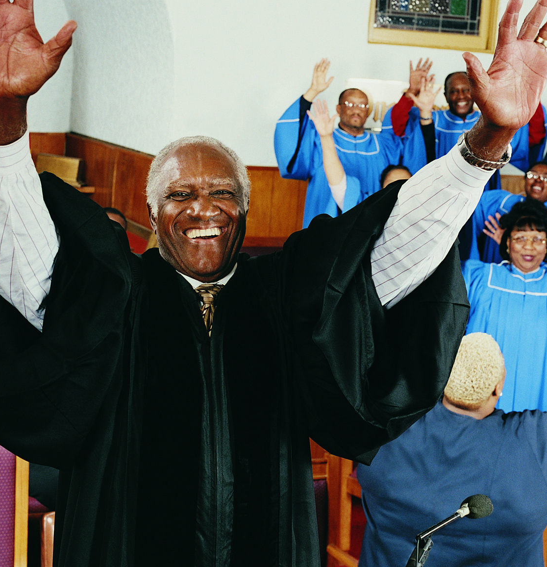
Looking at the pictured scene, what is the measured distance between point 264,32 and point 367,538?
4318 mm

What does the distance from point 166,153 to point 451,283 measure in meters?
0.51

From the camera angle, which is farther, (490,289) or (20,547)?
(490,289)

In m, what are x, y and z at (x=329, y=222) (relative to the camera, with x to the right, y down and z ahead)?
(0.09, -0.09, 1.41)

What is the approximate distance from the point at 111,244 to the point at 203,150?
0.25m

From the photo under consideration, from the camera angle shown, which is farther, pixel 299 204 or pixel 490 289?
pixel 299 204

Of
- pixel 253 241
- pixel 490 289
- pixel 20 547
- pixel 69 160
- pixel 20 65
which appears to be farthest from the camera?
pixel 69 160

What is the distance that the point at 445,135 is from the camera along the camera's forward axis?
19.5 feet

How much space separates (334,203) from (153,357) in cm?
443

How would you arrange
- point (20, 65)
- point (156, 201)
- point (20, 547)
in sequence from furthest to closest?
point (20, 547)
point (156, 201)
point (20, 65)

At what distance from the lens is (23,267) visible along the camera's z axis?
127 cm

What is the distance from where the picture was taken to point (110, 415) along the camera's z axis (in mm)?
1382

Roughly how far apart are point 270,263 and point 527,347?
3.03 metres

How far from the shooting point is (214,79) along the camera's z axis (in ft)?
19.9

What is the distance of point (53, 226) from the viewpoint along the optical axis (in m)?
1.30

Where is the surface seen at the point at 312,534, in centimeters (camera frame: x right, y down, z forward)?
(6, 40, 147)

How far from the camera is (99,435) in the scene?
1.38m

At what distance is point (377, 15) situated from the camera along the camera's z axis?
6502 millimetres

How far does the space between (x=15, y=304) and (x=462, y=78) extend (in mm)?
4932

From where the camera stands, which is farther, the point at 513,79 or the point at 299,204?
the point at 299,204

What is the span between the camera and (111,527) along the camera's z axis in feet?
4.51

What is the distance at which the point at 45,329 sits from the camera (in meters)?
1.30

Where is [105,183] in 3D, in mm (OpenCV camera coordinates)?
(-1329, -798, 7363)
